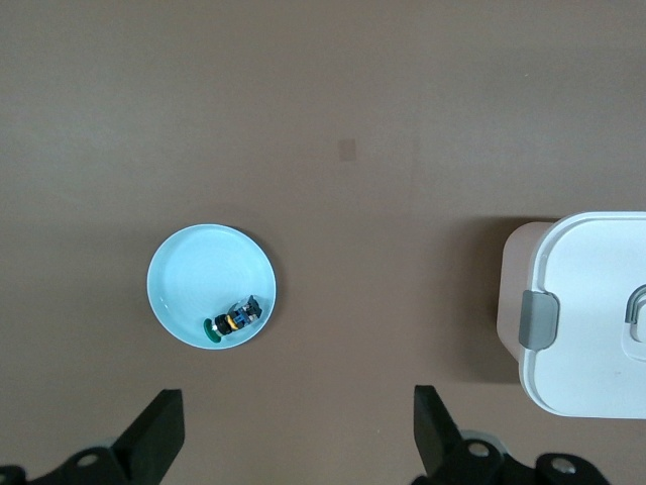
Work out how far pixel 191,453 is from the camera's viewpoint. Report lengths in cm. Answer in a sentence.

Looking through the camera, pixel 191,453 is about 61.5 cm away.

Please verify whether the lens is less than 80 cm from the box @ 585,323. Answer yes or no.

yes

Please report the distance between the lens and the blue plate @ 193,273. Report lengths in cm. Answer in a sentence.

Measured from the camera, the blue plate @ 193,273 is 56.2 cm away.

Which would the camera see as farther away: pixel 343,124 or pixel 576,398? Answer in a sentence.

Comparing pixel 343,124 with pixel 576,398, the object at greater depth is pixel 343,124.

